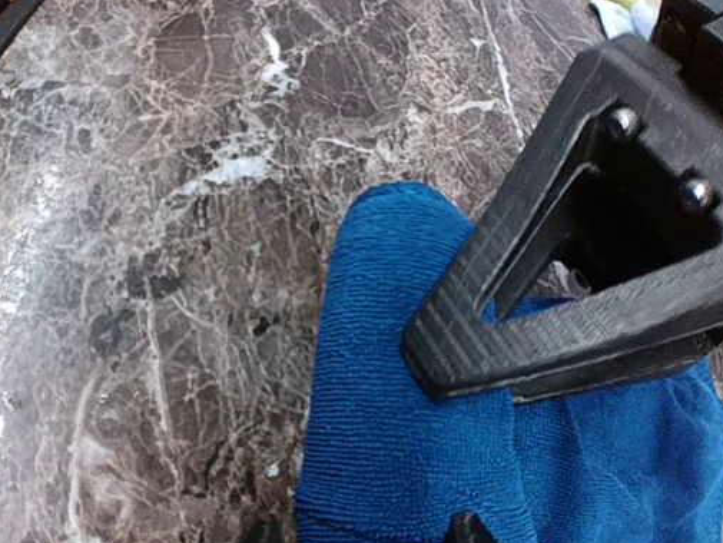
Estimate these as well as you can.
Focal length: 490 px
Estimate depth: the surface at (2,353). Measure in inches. 3.4 inches
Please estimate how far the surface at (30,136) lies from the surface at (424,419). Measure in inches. 4.7 inches
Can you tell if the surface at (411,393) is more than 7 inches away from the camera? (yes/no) no
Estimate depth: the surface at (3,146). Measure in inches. 4.0 inches
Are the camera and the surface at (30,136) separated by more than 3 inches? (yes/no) yes
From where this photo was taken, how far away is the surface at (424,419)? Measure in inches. 3.5 inches
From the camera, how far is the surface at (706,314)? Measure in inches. 2.8 inches
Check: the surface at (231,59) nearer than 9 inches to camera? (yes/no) yes
